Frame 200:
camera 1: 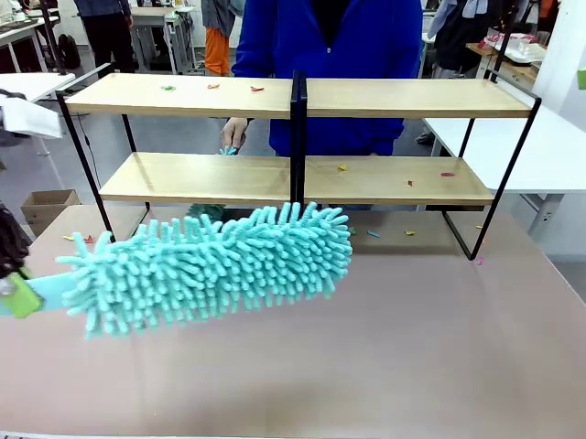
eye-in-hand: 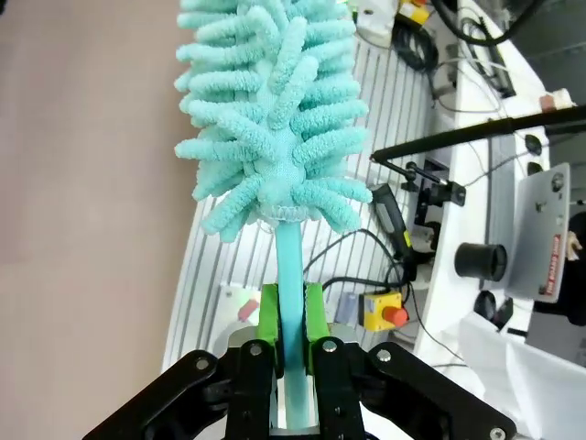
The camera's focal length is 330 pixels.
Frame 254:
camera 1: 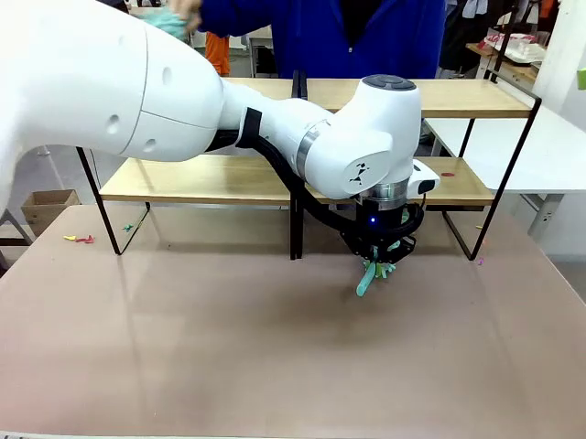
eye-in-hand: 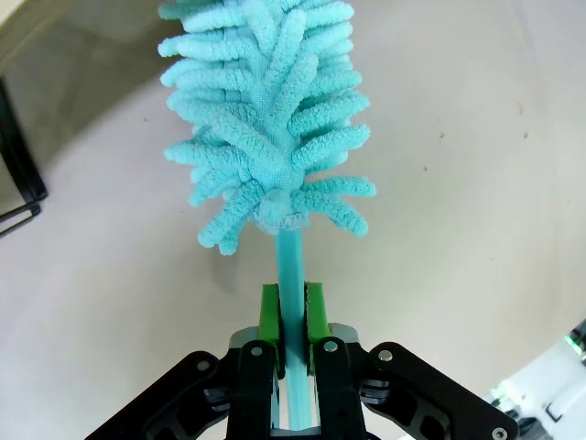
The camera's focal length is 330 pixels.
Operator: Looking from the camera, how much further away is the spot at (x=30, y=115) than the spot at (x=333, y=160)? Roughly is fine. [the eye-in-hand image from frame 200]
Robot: Looks like 18 centimetres.
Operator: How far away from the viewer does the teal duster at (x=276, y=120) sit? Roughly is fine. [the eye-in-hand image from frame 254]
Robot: Looks like 11 centimetres.
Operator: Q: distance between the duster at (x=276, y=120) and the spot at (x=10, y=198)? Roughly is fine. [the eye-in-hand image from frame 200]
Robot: That's roughly 39 centimetres.
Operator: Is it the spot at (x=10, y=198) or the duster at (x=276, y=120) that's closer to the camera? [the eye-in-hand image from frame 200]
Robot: The duster at (x=276, y=120) is closest.
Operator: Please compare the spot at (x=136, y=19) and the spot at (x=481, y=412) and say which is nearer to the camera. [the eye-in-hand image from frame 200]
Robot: The spot at (x=481, y=412) is nearer the lens.
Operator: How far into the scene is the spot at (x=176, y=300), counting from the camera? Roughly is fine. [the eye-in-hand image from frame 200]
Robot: It's roughly 40 centimetres from the lens.
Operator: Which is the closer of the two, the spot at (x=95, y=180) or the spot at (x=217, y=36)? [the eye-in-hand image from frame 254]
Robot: It looks like the spot at (x=217, y=36) is nearer.
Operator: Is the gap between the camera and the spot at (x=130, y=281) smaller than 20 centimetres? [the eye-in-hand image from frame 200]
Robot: No
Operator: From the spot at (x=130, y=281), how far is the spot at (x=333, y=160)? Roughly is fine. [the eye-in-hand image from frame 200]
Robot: Approximately 35 centimetres.
